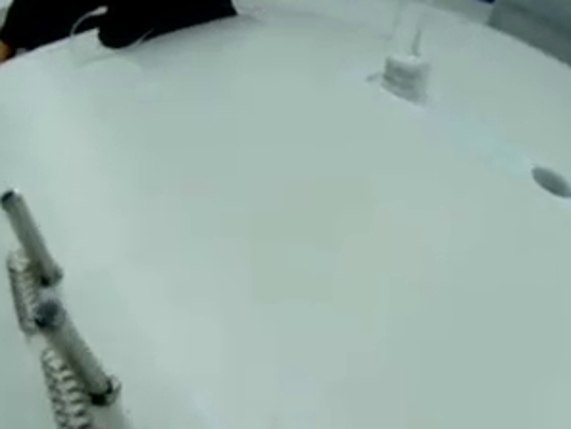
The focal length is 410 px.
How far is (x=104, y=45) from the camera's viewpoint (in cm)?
51.4

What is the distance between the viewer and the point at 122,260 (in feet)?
0.674

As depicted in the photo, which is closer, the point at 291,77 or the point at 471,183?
the point at 471,183

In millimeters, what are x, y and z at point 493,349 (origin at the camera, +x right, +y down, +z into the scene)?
(101, 62, 169)

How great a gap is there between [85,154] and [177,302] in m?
0.172

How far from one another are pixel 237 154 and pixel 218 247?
92 millimetres

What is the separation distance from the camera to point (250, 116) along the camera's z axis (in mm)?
330

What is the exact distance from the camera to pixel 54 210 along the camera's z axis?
0.779 ft

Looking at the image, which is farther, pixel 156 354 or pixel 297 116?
pixel 297 116

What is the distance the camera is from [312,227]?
9.02 inches

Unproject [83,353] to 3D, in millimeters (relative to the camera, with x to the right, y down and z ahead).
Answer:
(-73, 47, 126)

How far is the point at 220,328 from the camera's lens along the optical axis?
0.578 ft

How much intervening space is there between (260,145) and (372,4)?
2.154 ft

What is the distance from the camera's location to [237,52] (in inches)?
18.28

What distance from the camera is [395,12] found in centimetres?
72.4

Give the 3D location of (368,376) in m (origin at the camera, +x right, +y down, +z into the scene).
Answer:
(0.035, 0.068, 0.159)

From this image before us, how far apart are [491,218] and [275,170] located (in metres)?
0.148

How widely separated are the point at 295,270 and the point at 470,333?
0.094 m

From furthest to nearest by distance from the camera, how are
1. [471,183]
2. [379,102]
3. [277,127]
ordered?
[379,102] > [277,127] > [471,183]

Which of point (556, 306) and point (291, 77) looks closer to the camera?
point (556, 306)

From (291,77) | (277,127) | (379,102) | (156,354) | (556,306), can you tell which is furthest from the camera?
(291,77)

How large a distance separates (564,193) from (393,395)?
245 millimetres

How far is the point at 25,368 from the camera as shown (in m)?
0.152
